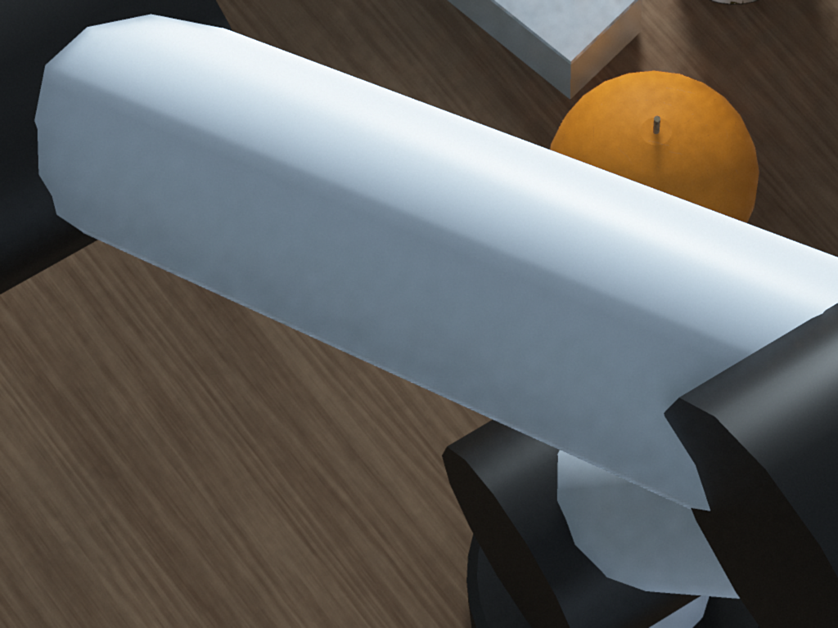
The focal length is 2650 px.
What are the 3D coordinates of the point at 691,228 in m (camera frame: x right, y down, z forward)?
(0.064, -0.020, 0.618)

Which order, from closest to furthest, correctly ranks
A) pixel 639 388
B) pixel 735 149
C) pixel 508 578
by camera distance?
1. pixel 639 388
2. pixel 508 578
3. pixel 735 149

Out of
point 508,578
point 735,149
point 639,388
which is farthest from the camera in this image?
point 735,149

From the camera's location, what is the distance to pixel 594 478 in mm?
799

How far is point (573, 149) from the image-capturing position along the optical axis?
1017 millimetres

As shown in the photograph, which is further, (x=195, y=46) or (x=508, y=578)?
(x=508, y=578)

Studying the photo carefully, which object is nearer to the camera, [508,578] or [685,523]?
[685,523]

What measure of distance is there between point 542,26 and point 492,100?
0.136 ft

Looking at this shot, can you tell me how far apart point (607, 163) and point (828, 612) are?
1.510 feet

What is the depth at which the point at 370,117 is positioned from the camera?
672mm

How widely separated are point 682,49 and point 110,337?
266 millimetres

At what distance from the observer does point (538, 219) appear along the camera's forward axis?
63.0 centimetres

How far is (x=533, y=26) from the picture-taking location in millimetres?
1077

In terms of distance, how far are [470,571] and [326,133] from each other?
347 mm

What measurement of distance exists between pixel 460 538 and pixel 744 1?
262mm

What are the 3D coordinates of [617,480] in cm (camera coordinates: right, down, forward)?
(5.8, 4.8, 76.9)

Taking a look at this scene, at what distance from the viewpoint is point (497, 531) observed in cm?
88.1

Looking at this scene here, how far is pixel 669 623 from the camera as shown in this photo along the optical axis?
93.7 cm

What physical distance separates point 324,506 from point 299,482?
14mm

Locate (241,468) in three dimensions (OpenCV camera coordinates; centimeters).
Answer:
(-7.0, 6.1, 103.9)

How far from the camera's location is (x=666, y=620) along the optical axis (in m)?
0.932

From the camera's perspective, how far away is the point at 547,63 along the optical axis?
1088 mm
